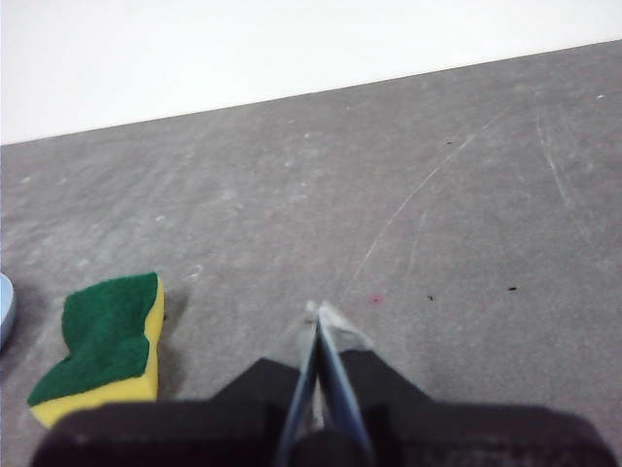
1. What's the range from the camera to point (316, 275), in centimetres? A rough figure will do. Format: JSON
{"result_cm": 34}
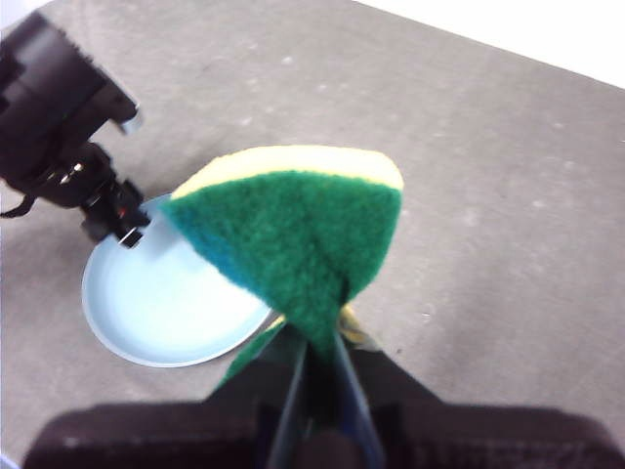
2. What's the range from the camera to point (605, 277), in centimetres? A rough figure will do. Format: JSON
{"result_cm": 47}
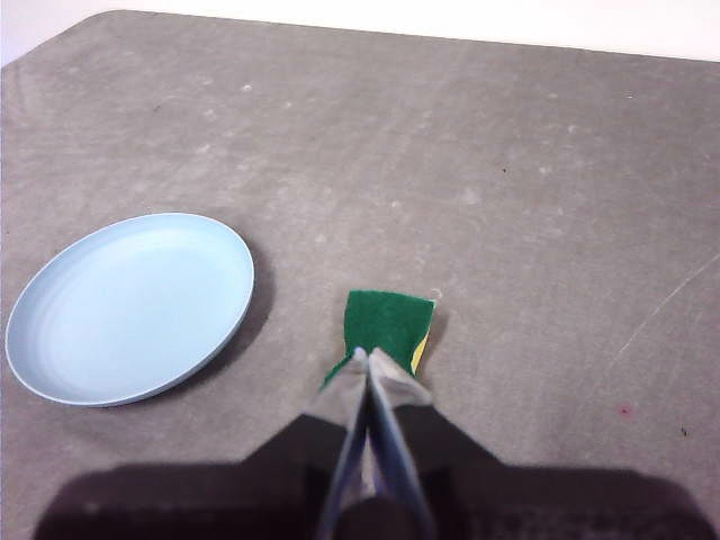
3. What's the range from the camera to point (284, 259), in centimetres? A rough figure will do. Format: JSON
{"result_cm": 47}
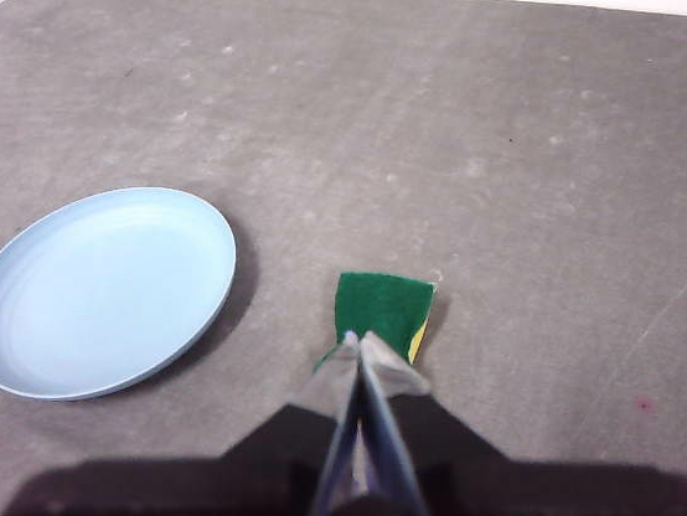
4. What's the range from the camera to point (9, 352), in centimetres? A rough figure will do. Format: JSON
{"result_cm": 41}
